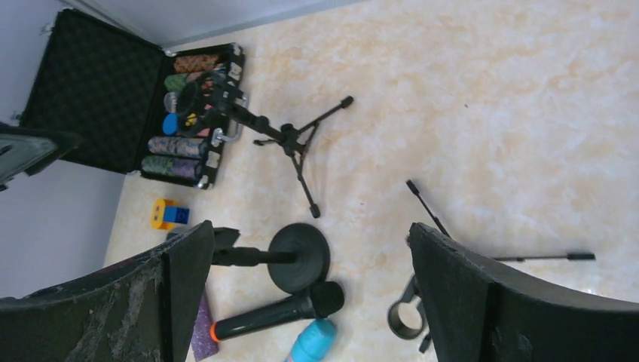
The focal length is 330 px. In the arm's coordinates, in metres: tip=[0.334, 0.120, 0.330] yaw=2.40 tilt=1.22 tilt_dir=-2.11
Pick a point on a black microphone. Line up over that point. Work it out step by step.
Black microphone: pixel (318, 302)
Where the gripper would land: (434, 263)
Error right in the picture ≈ -0.147 m
Error up in the picture ≈ -0.049 m
Picture right, in the arm's axes = (cos(yaw), sin(yaw)) = (cos(2.40), sin(2.40)) = (-0.737, 0.675)
Picture up, in the arm's axes = (-sin(yaw), cos(yaw)) = (-0.675, -0.737)
Move = error right · picture right + error up · picture up = -0.147 · (-0.737, 0.675) + (-0.049) · (-0.675, -0.737) = (0.141, -0.063) m
New position = tip + move = (0.334, 0.120) + (0.141, -0.063) = (0.475, 0.057) m
Distance to move = √(0.141² + (-0.063)²) = 0.154 m
Lined up already (within 0.02 m)? 0.154 ≥ 0.02, so no
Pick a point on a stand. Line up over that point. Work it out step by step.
Stand: pixel (209, 97)
Where the gripper would land: (434, 263)
Error right in the picture ≈ -0.220 m
Error up in the picture ≈ 0.199 m
Picture right, in the arm's axes = (cos(yaw), sin(yaw)) = (cos(2.40), sin(2.40)) = (-0.737, 0.675)
Picture up, in the arm's axes = (-sin(yaw), cos(yaw)) = (-0.675, -0.737)
Move = error right · picture right + error up · picture up = -0.220 · (-0.737, 0.675) + 0.199 · (-0.675, -0.737) = (0.028, -0.295) m
New position = tip + move = (0.334, 0.120) + (0.028, -0.295) = (0.362, -0.175) m
Distance to move = √(0.028² + (-0.295)²) = 0.296 m
Lined up already (within 0.02 m)? 0.296 ≥ 0.02, so no
